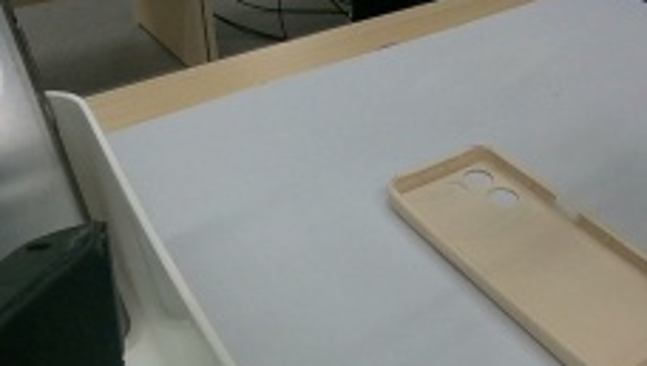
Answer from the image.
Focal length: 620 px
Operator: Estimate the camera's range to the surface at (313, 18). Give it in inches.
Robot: 85.7
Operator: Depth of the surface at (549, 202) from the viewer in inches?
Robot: 14.0
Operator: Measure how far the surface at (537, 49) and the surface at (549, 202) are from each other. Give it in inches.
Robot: 8.4
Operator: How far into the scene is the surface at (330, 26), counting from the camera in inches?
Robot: 84.2
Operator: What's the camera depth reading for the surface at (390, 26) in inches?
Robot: 24.1
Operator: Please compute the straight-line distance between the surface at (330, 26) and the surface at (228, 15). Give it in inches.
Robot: 14.4
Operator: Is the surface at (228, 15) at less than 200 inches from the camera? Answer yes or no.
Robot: yes
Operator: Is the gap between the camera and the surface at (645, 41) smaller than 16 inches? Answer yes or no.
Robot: no
